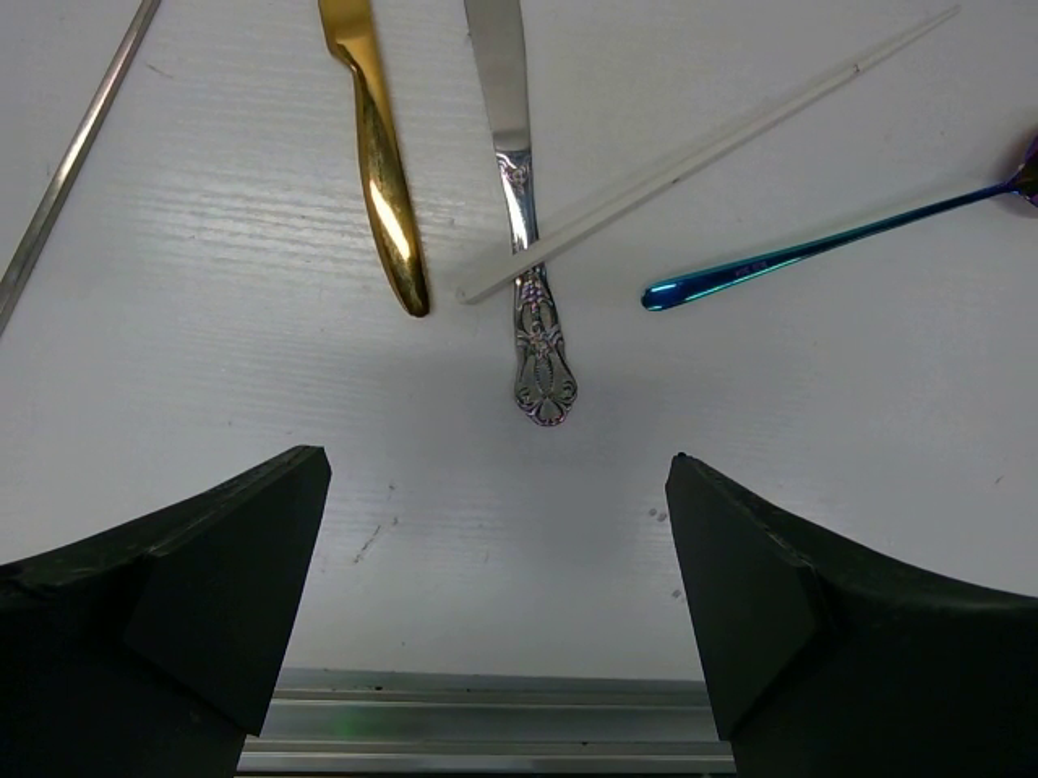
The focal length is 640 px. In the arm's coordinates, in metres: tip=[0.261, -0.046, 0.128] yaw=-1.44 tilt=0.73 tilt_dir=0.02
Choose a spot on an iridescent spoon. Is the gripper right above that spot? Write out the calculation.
Iridescent spoon: pixel (672, 292)
Where the gripper would land: (476, 389)
Offset right in the image ~ 0.080 m
Offset up in the image ~ 0.041 m
Image right, in the arm's axes = (cos(yaw), sin(yaw)) = (cos(-1.44), sin(-1.44)) = (0.130, -0.991)
Image up, in the arm's axes = (-sin(yaw), cos(yaw)) = (0.991, 0.130)
Move = offset right * image right + offset up * image up = 0.080 * (0.130, -0.991) + 0.041 * (0.991, 0.130) = (0.051, -0.074) m
Target = tip + move = (0.261, -0.046) + (0.051, -0.074) = (0.312, -0.120) m
Length of the move = sqrt(0.051**2 + (-0.074)**2) = 0.090 m
Lined up (within 0.02 m)? 0.090 >= 0.02, so no
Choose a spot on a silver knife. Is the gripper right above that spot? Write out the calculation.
Silver knife: pixel (545, 384)
Where the gripper would land: (476, 389)
Offset right in the image ~ 0.029 m
Offset up in the image ~ 0.002 m
Image right, in the arm's axes = (cos(yaw), sin(yaw)) = (cos(-1.44), sin(-1.44)) = (0.130, -0.991)
Image up, in the arm's axes = (-sin(yaw), cos(yaw)) = (0.991, 0.130)
Move = offset right * image right + offset up * image up = 0.029 * (0.130, -0.991) + 0.002 * (0.991, 0.130) = (0.006, -0.028) m
Target = tip + move = (0.261, -0.046) + (0.006, -0.028) = (0.267, -0.074) m
Length of the move = sqrt(0.006**2 + (-0.028)**2) = 0.029 m
Lined up (within 0.02 m)? 0.029 >= 0.02, so no
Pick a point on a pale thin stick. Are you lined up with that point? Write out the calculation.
Pale thin stick: pixel (581, 219)
Where the gripper would land: (476, 389)
Offset right in the image ~ 0.041 m
Offset up in the image ~ 0.069 m
Image right, in the arm's axes = (cos(yaw), sin(yaw)) = (cos(-1.44), sin(-1.44)) = (0.130, -0.991)
Image up, in the arm's axes = (-sin(yaw), cos(yaw)) = (0.991, 0.130)
Move = offset right * image right + offset up * image up = 0.041 * (0.130, -0.991) + 0.069 * (0.991, 0.130) = (0.074, -0.032) m
Target = tip + move = (0.261, -0.046) + (0.074, -0.032) = (0.335, -0.078) m
Length of the move = sqrt(0.074**2 + (-0.032)**2) = 0.081 m
Lined up (within 0.02 m)? 0.081 >= 0.02, so no
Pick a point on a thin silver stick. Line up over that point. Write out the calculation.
Thin silver stick: pixel (17, 276)
Where the gripper would land: (476, 389)
Offset right in the image ~ -0.178 m
Offset up in the image ~ 0.046 m
Image right, in the arm's axes = (cos(yaw), sin(yaw)) = (cos(-1.44), sin(-1.44)) = (0.130, -0.991)
Image up, in the arm's axes = (-sin(yaw), cos(yaw)) = (0.991, 0.130)
Move = offset right * image right + offset up * image up = -0.178 * (0.130, -0.991) + 0.046 * (0.991, 0.130) = (0.022, 0.182) m
Target = tip + move = (0.261, -0.046) + (0.022, 0.182) = (0.283, 0.136) m
Length of the move = sqrt(0.022**2 + 0.182**2) = 0.183 m
Already lined up (within 0.02 m)? 0.183 >= 0.02, so no
